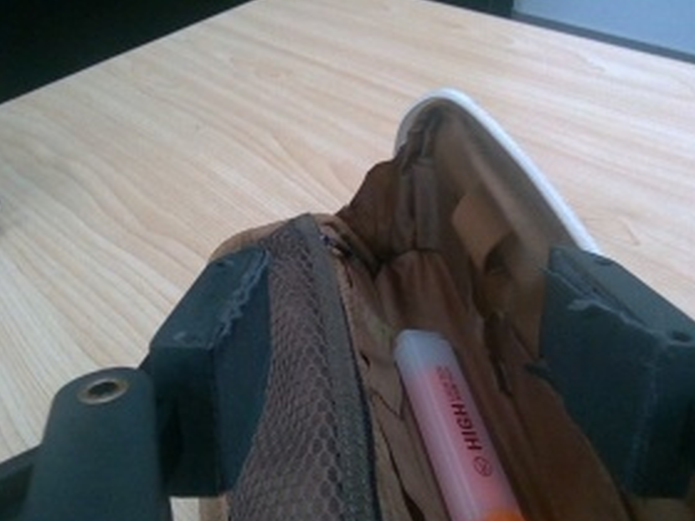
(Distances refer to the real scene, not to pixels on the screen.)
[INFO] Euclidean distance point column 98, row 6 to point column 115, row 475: 0.677 m.
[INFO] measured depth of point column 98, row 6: 0.601 m.
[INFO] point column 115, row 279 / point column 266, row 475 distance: 0.181 m.
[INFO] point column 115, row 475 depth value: 0.054 m.
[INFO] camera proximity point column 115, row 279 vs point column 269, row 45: Point column 115, row 279.
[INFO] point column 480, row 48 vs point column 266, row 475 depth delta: 0.298 m.
